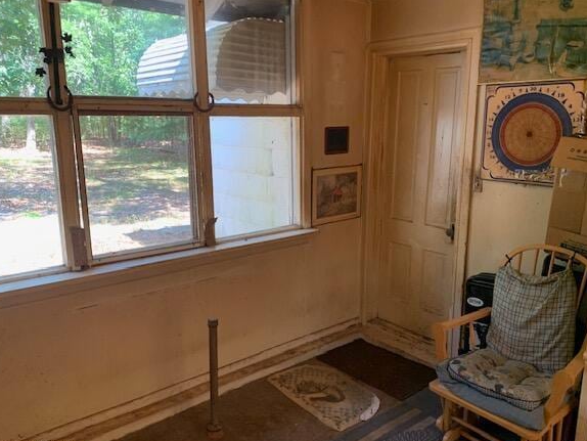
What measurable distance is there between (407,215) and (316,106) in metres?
0.97

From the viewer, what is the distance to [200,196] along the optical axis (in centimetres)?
268

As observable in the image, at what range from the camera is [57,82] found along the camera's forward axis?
2157 millimetres

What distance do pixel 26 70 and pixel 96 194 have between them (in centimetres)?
60

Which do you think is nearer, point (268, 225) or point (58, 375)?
point (58, 375)

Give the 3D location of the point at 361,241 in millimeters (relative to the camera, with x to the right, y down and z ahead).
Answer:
(486, 154, 3538)

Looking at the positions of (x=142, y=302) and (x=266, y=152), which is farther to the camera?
(x=266, y=152)

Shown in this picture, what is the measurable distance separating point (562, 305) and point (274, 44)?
81.1 inches

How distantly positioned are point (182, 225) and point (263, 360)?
103cm

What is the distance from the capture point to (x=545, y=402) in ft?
6.59

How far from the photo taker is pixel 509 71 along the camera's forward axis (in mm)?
2609

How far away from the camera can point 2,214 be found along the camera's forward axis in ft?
6.99

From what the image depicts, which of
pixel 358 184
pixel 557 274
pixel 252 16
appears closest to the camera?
pixel 557 274

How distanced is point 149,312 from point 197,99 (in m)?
1.13

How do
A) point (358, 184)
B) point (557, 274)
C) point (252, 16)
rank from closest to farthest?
1. point (557, 274)
2. point (252, 16)
3. point (358, 184)

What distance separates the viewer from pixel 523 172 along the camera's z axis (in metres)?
2.62

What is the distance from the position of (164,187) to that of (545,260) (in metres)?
1.95

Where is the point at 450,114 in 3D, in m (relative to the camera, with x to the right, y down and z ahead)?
(0.97, -0.66, 3.06)

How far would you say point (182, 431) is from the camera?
8.17ft

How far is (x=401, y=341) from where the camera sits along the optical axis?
11.1ft

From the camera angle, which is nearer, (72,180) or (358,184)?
(72,180)

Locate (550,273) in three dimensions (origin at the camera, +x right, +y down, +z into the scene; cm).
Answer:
(121, 25, 232)

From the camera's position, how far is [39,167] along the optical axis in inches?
86.5
